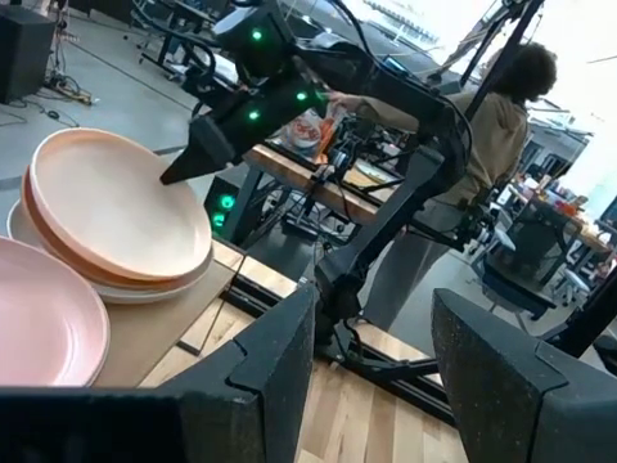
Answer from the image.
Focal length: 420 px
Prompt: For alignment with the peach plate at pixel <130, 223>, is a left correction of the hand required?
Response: yes

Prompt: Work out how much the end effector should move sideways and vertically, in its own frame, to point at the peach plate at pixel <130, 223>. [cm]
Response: Left 25.2 centimeters, down 9.4 centimeters.

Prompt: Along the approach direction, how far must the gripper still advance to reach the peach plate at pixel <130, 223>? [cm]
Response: Approximately 35.2 centimeters.

